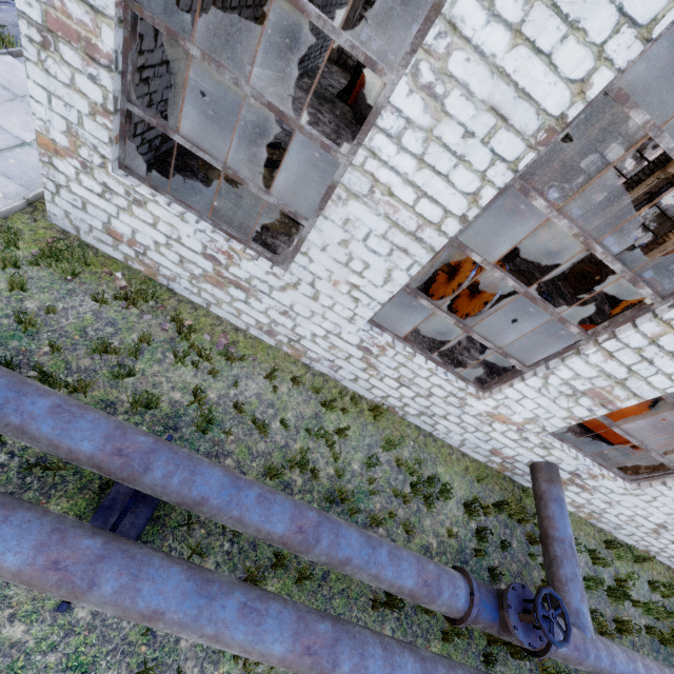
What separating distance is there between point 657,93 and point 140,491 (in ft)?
79.4

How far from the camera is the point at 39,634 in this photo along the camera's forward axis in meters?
3.57

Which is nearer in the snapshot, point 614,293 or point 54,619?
point 54,619

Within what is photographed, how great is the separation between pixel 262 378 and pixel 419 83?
5.08m

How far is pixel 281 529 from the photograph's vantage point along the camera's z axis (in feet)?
13.5

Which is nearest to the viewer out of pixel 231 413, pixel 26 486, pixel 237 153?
pixel 26 486

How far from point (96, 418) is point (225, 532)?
2.47m

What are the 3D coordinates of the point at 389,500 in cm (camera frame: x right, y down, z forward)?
(100, 314, 646)

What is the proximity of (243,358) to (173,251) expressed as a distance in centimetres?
223

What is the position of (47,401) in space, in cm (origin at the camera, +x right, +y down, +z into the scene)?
(-308, 69, 359)

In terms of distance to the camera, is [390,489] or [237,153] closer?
[390,489]

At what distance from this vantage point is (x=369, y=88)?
14.3m

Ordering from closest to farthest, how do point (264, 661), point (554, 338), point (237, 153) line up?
point (264, 661) < point (237, 153) < point (554, 338)

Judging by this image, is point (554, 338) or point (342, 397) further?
point (554, 338)

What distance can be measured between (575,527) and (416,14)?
44820mm

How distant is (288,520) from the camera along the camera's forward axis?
4.16 meters

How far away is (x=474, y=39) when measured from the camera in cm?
307

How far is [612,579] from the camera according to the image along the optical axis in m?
8.41

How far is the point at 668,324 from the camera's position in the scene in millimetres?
4586

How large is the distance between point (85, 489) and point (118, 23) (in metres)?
5.52

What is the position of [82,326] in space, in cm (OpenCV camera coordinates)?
(-404, -16, 536)

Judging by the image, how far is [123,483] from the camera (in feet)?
12.5

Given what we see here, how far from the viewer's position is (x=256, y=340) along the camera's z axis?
6.85 meters
